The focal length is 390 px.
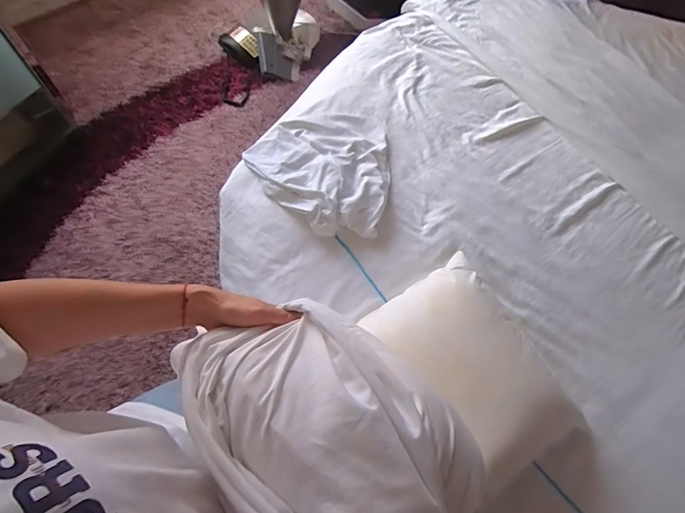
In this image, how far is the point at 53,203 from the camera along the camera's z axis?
158.5cm

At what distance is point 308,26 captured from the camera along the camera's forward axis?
201.9 cm

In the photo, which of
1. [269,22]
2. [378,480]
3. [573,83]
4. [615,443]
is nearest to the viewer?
[378,480]

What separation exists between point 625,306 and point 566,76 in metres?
0.756

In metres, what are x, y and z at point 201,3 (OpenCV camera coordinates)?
(-0.732, -1.318, 2.055)

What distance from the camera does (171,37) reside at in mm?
1912

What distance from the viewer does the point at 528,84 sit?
4.128 feet

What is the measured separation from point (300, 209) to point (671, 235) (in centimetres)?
100.9

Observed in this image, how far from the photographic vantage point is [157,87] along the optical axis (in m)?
1.837

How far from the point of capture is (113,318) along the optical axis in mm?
436

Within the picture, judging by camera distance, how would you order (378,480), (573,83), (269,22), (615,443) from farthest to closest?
1. (269,22)
2. (573,83)
3. (615,443)
4. (378,480)

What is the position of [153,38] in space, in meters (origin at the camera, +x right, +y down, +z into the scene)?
(-0.905, -1.043, 1.886)

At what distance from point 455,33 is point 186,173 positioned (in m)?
1.149

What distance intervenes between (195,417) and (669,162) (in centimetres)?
143.8

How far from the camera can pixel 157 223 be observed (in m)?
1.546

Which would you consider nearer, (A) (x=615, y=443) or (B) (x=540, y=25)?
(A) (x=615, y=443)

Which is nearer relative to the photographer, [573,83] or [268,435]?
[268,435]

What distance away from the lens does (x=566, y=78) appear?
1.262 metres

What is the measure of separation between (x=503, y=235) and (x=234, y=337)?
32.35 inches

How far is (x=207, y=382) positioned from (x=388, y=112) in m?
0.999

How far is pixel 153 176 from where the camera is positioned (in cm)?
162.8

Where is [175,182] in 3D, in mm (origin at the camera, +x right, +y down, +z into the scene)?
(-685, -303, 1617)

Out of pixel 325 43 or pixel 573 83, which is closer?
pixel 573 83
